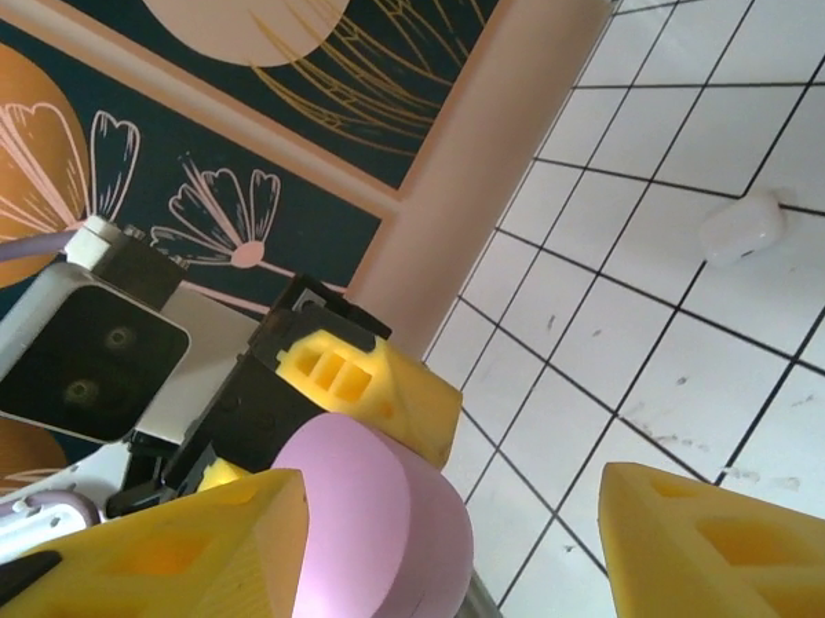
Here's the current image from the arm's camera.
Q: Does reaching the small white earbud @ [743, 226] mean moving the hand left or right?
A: right
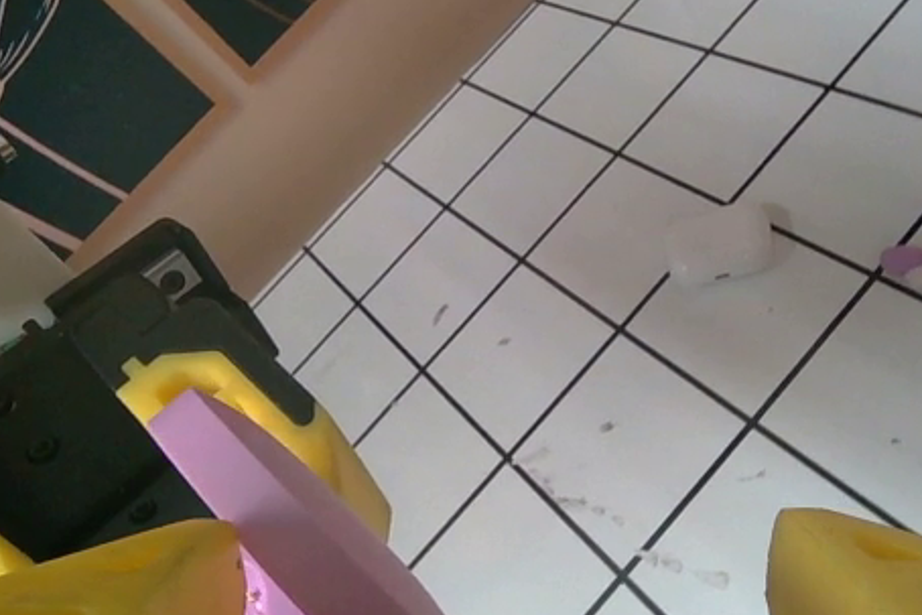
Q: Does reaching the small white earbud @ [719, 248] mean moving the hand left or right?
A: right
